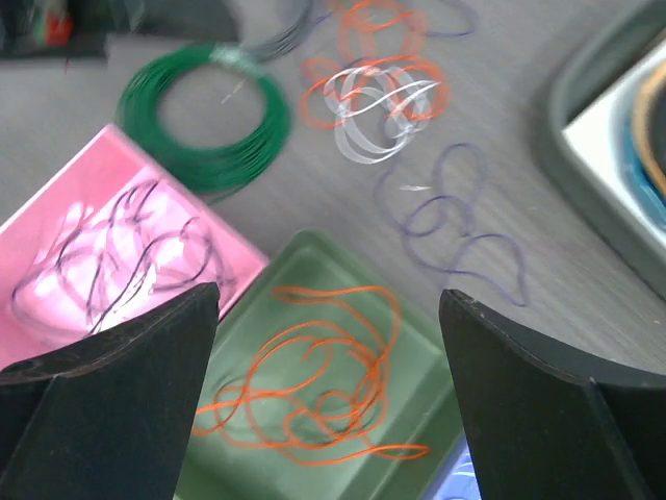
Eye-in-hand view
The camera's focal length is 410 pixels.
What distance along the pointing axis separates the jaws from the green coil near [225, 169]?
~19.6 centimeters

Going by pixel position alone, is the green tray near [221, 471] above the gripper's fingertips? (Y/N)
N

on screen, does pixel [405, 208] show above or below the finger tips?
above

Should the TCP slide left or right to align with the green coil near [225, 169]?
left

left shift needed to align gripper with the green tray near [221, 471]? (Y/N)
Y

